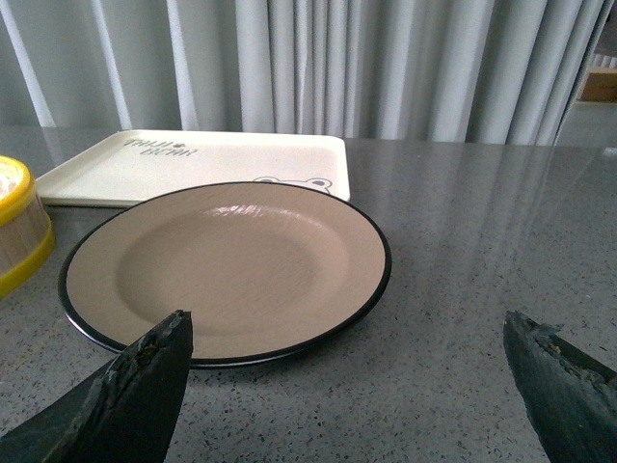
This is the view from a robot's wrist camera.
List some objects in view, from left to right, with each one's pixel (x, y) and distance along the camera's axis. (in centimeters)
1. yellow cylindrical container: [26, 234], 31.8 cm
2. white rectangular tray: [128, 168], 54.3 cm
3. beige plate: [262, 272], 29.7 cm
4. white curtain: [498, 71], 63.6 cm

